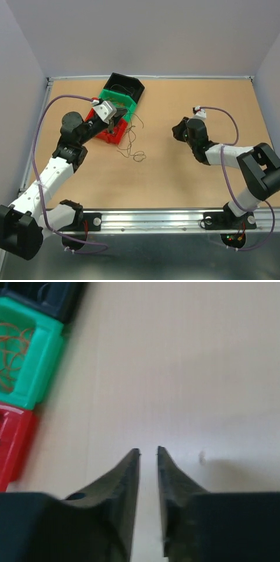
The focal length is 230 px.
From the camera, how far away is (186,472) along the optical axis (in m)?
0.204

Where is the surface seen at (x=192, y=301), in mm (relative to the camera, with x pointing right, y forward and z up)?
(54, 233, 123)

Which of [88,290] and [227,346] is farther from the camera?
[88,290]

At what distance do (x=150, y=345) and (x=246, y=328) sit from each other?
10.0cm

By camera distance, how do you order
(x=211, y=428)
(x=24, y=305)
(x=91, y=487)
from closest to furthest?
(x=91, y=487) → (x=211, y=428) → (x=24, y=305)

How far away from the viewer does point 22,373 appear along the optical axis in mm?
299

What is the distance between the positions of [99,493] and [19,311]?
0.971ft

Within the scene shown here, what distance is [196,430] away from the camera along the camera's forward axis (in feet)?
0.678

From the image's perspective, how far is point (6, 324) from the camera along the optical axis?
0.369 m

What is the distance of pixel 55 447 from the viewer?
309mm

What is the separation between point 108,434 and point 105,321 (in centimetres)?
14.8

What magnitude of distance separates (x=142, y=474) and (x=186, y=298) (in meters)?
0.188

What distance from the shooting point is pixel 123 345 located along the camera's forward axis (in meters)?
0.274

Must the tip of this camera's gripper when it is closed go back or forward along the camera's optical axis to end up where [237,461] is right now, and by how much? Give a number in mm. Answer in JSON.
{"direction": "forward", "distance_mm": 33}

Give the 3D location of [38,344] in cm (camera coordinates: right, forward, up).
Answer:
(-12.8, 30.0, 9.9)

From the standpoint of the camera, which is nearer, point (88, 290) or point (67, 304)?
point (67, 304)

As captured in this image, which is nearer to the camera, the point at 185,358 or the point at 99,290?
the point at 185,358

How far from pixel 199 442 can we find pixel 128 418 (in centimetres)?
8.4

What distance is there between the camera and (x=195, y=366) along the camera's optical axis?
218 mm

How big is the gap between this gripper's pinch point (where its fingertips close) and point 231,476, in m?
0.081

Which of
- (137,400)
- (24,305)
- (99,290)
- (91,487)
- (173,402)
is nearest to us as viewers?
(91,487)

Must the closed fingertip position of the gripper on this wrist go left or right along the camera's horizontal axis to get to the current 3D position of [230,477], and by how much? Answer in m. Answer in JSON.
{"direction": "right", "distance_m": 0.069}

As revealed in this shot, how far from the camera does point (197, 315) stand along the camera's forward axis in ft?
0.743

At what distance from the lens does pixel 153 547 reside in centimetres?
20.9

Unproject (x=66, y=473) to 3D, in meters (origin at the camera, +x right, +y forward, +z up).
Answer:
(-0.090, 0.288, -0.063)

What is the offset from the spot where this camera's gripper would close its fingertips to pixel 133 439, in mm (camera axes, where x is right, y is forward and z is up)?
(-12, 93, 2)

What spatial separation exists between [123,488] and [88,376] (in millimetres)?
238
